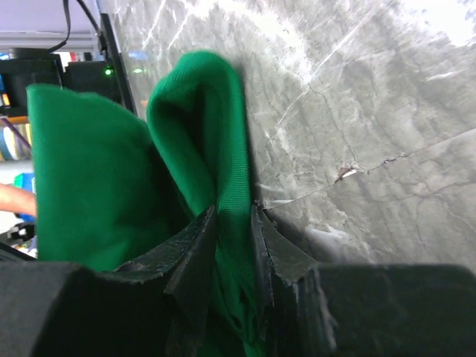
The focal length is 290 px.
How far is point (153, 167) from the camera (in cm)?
16.8
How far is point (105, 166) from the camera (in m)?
0.143
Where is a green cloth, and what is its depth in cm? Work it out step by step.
Location: (111, 201)
Endpoints: (38, 218), (251, 202)
Apparent size = √((251 − 38)² + (218 − 202)²) = 214 px
Actual size ≈ 9.9 cm
Distance from the camera = focal length × actual size ÷ apparent size = 290 × 9.9 ÷ 214 = 13.4 cm
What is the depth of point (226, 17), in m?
0.139
